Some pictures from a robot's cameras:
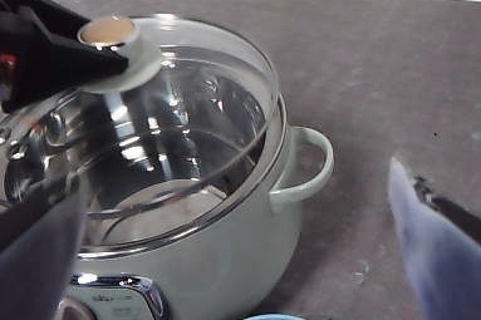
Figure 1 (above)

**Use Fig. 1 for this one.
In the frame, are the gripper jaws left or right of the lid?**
right

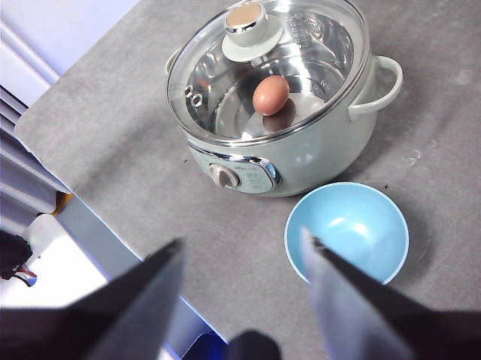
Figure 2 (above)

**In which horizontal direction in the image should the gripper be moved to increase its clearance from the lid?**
left

